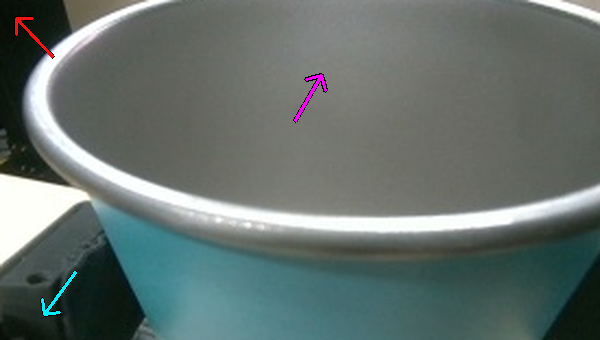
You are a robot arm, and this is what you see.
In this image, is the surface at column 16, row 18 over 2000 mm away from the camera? no
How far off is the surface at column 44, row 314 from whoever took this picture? 63 mm
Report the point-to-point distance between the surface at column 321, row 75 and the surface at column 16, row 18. 1383 mm
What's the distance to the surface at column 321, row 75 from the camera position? 109 mm
